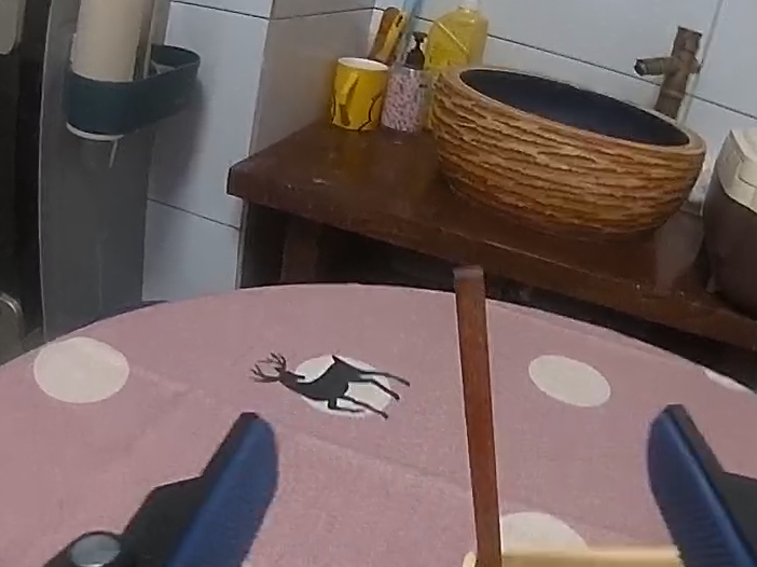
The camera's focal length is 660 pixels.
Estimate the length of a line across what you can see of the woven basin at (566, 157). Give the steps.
True size ~ 34.3 cm
Edges: (431, 118), (686, 196)
Size in pixels = sqrt((686 - 431)**2 + (196 - 118)**2) = 267 px
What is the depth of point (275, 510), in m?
0.345
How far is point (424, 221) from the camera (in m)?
0.779
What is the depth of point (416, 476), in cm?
40.0
